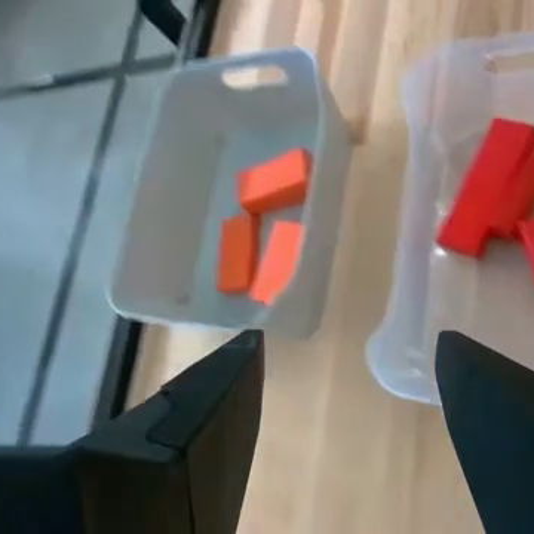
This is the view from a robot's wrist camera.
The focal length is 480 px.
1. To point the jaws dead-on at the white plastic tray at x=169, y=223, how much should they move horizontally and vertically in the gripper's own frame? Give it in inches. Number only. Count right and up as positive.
(-5.0, -1.5)
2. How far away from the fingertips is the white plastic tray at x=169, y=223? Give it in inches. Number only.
12.1
